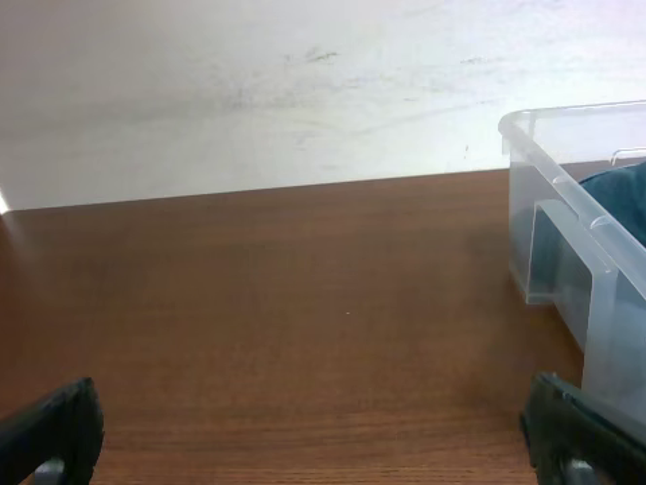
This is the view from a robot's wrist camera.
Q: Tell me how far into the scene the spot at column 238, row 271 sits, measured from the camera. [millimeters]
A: 453mm
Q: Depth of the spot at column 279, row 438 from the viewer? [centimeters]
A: 27.9cm
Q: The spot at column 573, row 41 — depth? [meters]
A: 0.514m
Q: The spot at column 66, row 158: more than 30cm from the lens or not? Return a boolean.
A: true
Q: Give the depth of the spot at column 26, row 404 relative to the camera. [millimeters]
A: 326mm
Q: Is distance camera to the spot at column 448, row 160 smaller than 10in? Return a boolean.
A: false
